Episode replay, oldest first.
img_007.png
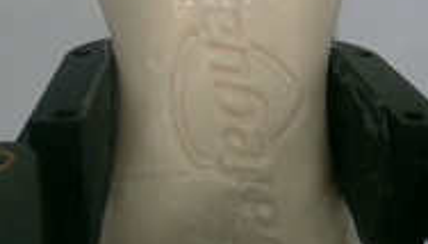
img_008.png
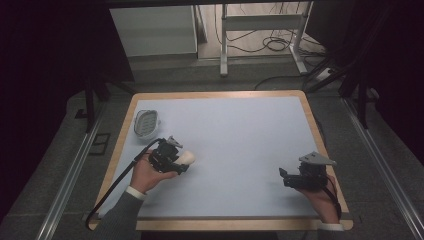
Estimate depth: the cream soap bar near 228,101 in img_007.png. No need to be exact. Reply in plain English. I'd say 9cm.
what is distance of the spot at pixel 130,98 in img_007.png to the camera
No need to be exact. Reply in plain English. 9cm or so.
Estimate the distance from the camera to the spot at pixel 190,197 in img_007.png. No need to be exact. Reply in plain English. 9cm from the camera.
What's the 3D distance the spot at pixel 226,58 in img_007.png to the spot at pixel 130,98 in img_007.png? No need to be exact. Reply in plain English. That's roughly 2cm.
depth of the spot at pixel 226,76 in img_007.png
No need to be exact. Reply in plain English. Close to 9cm.
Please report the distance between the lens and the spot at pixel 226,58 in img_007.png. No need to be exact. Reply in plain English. I'd estimate 9cm.
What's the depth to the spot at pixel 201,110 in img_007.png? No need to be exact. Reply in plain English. The spot at pixel 201,110 in img_007.png sits about 9cm away.
